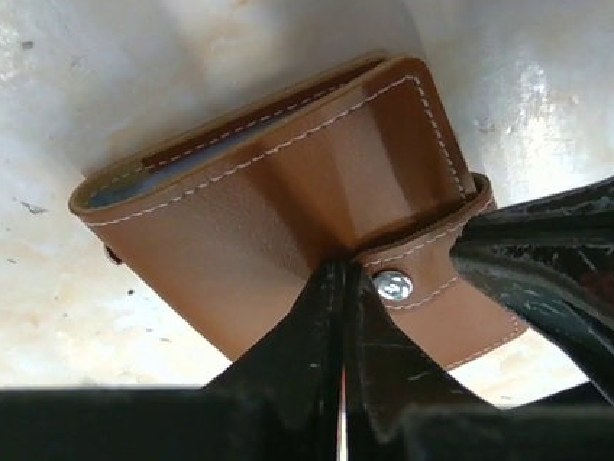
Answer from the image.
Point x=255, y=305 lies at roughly 15 cm from the camera.
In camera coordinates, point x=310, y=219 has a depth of 13 cm.
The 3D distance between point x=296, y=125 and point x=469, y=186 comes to 4 cm.
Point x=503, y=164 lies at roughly 15 cm from the camera.
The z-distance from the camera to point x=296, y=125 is 12 cm.
